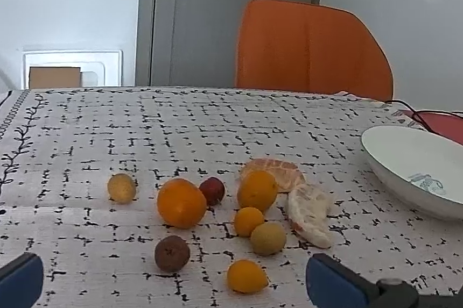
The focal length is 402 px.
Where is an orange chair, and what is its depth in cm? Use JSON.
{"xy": [310, 45], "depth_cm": 97.9}
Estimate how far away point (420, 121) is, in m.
0.618
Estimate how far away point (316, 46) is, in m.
0.980
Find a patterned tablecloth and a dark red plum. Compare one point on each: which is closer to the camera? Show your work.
Patterned tablecloth: pixel (72, 146), depth ~ 44.6 cm
Dark red plum: pixel (172, 253), depth ~ 27.7 cm
Depths: 27.7 < 44.6
Closer: dark red plum
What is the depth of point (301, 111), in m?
0.601
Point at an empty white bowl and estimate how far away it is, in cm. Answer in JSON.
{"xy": [434, 171], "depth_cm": 45.0}
